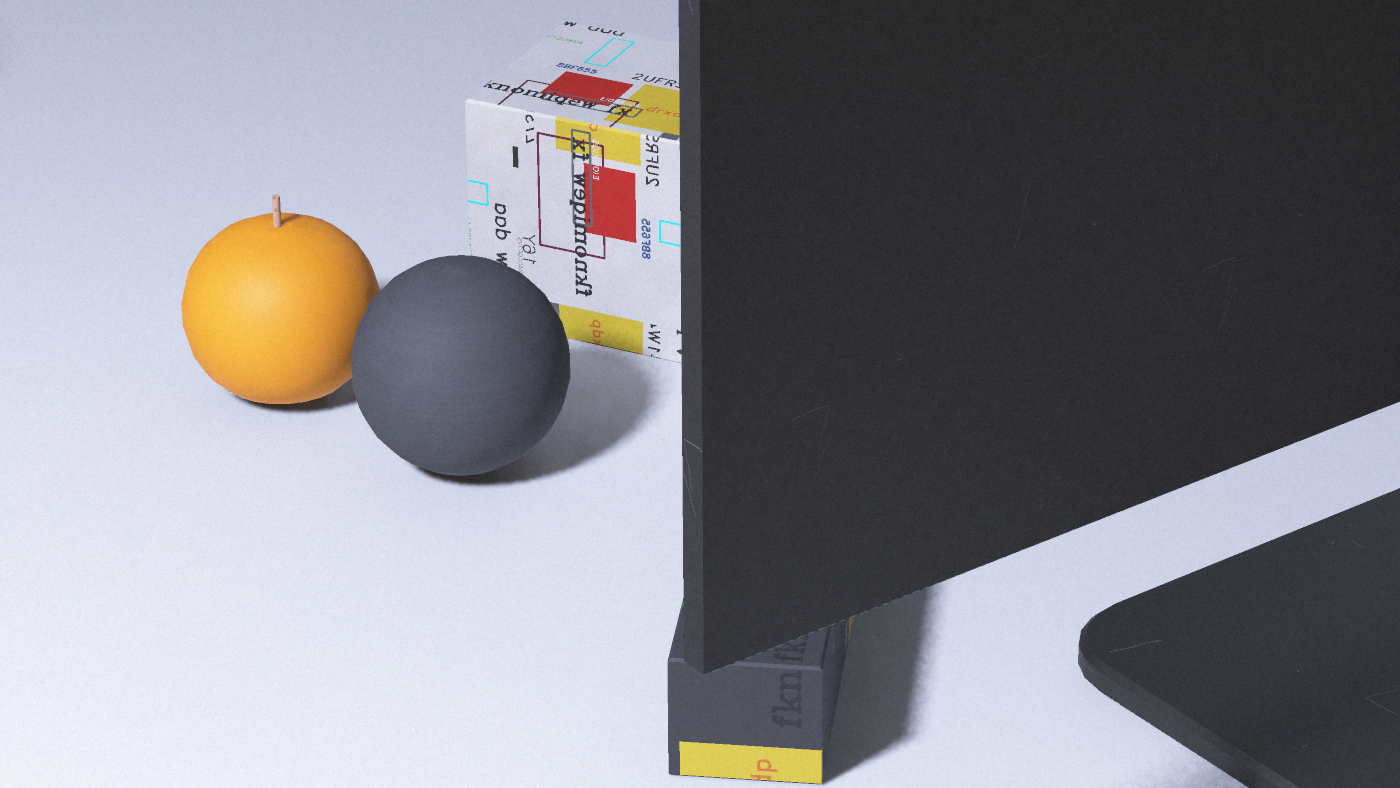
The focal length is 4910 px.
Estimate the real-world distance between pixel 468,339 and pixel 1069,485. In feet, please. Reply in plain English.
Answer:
It's about 0.9 ft.
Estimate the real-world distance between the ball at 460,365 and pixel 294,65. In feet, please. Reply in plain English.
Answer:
It's about 1.1 ft.
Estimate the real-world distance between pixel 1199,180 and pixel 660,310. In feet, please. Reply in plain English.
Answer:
It's about 1.2 ft.
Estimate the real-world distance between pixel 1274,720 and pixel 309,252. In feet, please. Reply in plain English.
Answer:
It's about 1.1 ft.
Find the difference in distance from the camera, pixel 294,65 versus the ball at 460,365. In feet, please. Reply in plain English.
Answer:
It's 1.0 ft deeper.
